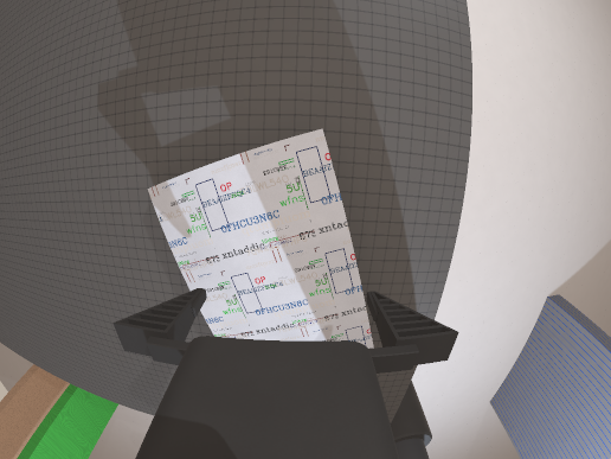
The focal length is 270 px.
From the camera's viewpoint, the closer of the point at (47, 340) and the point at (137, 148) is the point at (137, 148).
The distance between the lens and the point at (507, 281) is 98.1 centimeters.
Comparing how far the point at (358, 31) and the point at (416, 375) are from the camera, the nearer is the point at (358, 31).
